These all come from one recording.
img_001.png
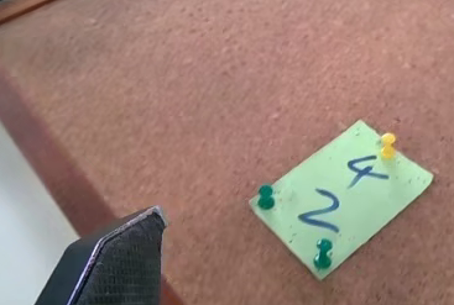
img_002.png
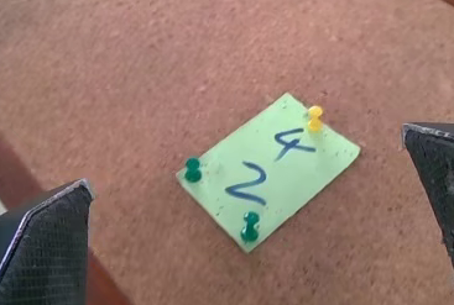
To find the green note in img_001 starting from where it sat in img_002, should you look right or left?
Right.
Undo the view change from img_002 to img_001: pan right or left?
Right.
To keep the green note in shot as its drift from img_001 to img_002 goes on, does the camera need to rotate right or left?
Left.
